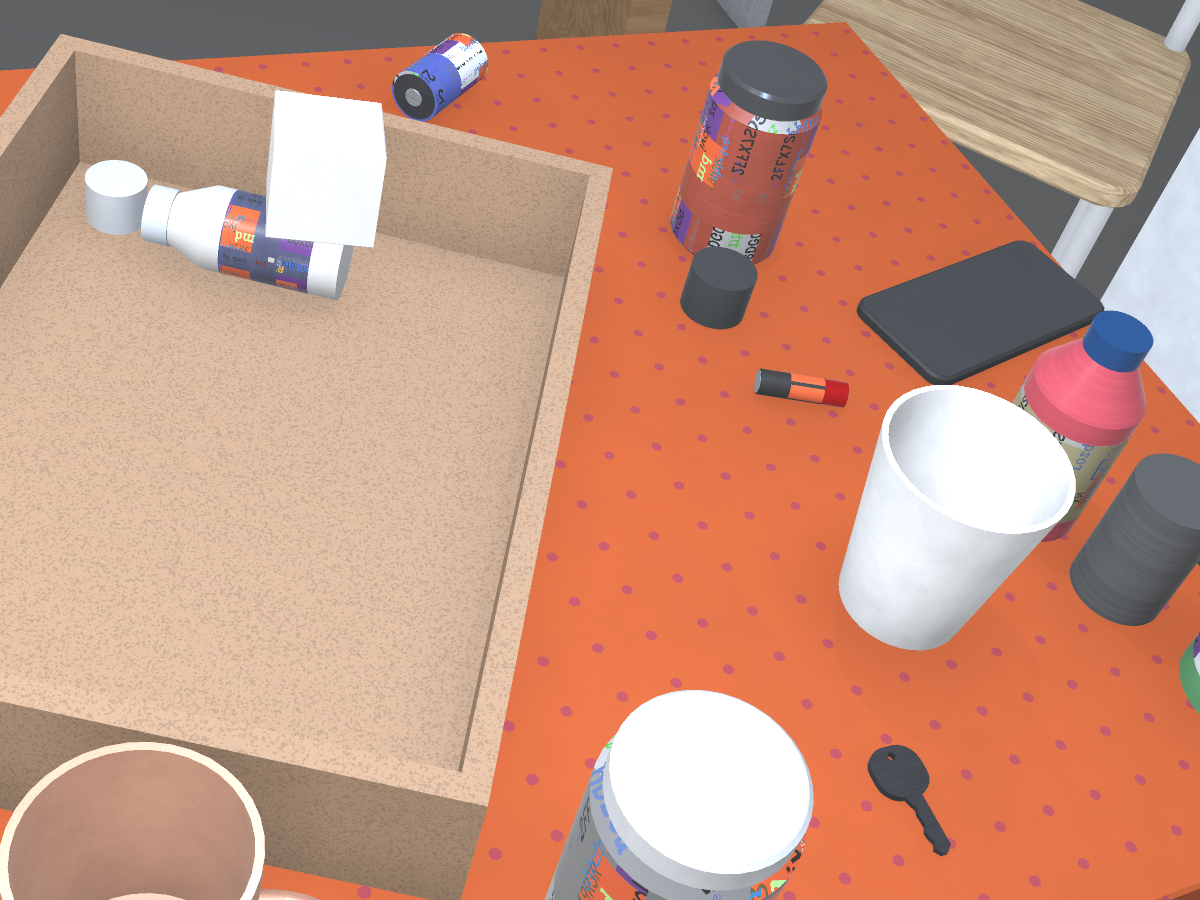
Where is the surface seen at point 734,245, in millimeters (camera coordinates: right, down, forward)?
(78, -119, 893)

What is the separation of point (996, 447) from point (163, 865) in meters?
0.414

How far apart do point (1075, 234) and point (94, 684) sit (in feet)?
4.692

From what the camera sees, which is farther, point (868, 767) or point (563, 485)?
point (563, 485)

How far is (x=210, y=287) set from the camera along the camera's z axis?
0.806 metres

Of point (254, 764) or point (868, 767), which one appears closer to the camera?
point (254, 764)

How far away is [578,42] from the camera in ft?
3.450

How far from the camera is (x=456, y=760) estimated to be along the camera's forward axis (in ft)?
2.100

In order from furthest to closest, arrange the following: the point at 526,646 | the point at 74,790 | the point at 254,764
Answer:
the point at 526,646, the point at 254,764, the point at 74,790

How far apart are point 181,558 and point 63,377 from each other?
0.413 ft

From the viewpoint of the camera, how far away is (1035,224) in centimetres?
248.5

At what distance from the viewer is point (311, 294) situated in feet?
2.658

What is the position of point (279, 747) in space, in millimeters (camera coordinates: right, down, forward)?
(-114, 106, 545)

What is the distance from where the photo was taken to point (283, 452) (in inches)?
29.04

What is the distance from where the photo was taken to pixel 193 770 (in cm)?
50.9

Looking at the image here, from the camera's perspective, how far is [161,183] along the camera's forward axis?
2.807 feet

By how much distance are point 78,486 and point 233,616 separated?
0.331ft
